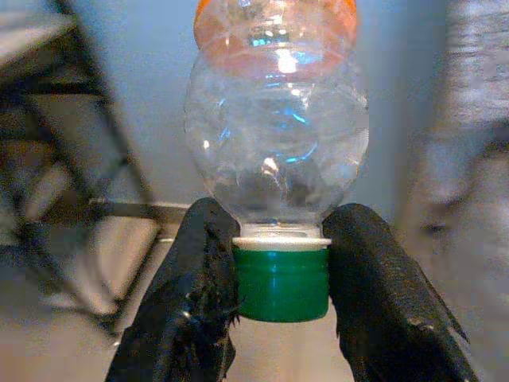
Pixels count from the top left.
From the camera, how far is the green cap seen at (283, 286), in cm?
The camera is 7.4 cm from the green cap seen at (283, 286).

What's the minimum gripper opening that fits around the green cap seen at (283, 286), in cm?
Looks like 2.2 cm.

